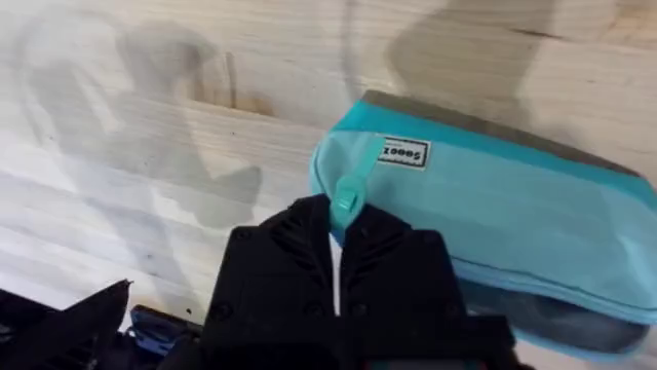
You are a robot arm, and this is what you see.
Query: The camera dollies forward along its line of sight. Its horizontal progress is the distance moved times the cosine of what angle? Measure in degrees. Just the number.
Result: 58
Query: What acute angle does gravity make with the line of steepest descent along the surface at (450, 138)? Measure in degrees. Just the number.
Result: 10
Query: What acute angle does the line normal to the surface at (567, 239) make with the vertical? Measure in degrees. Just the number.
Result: 39
